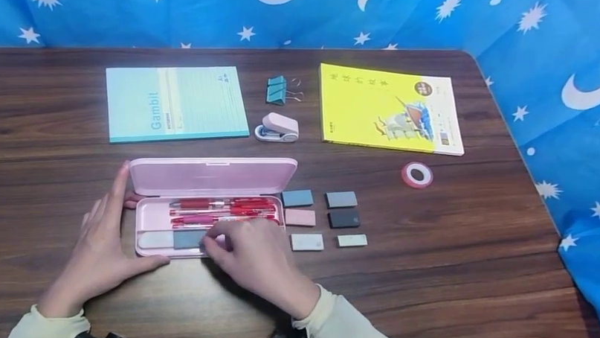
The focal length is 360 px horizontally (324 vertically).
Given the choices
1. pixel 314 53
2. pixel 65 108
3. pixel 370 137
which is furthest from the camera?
pixel 314 53

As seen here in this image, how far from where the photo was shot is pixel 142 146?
0.502 m

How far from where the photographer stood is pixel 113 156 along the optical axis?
1.582 feet

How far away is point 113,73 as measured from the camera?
52.8 cm

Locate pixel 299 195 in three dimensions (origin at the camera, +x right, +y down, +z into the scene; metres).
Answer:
(-0.003, 0.044, 0.533)

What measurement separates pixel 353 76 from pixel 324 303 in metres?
0.442

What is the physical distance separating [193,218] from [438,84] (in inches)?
20.08

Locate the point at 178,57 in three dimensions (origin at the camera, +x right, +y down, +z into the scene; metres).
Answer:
(-0.206, -0.212, 0.599)

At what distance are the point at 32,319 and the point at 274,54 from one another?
580 mm

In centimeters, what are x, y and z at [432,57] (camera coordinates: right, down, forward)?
(24.5, -23.5, 77.6)

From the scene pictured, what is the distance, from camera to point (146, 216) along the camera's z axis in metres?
0.446

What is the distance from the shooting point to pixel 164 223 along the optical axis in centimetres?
44.9

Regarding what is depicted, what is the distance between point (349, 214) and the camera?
54.5 cm

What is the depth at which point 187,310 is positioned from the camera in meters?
0.422

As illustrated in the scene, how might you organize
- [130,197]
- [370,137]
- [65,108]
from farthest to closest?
[370,137] > [65,108] > [130,197]

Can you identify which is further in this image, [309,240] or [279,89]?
[279,89]

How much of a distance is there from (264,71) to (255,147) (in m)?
0.170

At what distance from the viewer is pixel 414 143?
0.638m

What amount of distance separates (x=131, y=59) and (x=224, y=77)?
0.161m

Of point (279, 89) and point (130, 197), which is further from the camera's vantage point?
point (279, 89)

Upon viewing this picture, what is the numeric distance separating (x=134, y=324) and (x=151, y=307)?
0.029 metres

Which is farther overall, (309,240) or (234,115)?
(234,115)

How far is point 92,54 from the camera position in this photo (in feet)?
1.812
